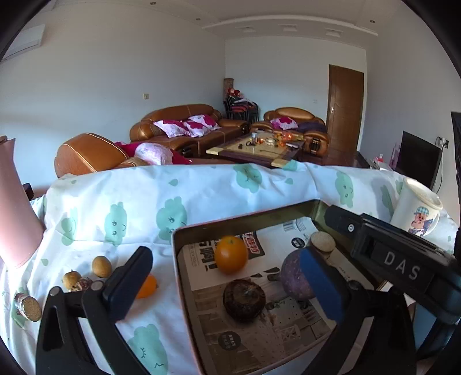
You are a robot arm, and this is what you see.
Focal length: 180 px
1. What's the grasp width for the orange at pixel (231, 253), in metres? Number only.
0.033
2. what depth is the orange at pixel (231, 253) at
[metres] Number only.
0.164
